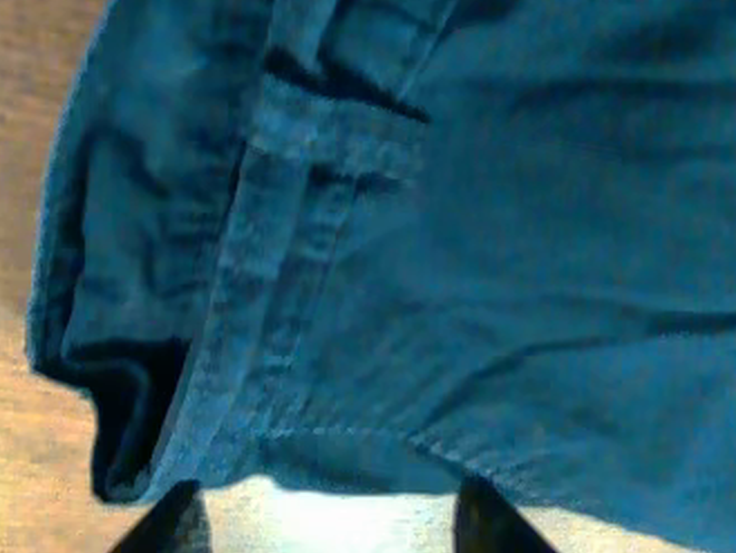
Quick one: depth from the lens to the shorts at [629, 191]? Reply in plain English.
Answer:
The photo places the shorts at [629, 191] at a depth of 17.7 centimeters.
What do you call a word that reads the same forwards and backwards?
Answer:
A palindrome
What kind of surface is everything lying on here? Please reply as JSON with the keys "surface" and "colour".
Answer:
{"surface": "wood-look surface", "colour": "light brown"}
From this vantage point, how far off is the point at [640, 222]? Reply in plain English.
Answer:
Measured from the camera, the point at [640, 222] is 18.2 centimeters away.
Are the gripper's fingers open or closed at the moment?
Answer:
The gripper is open, with a wide gap between its two fingers.
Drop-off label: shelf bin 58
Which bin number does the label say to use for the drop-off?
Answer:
The label says to use bin 58.
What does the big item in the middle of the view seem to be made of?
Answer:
Woven fabric, perhaps cotton
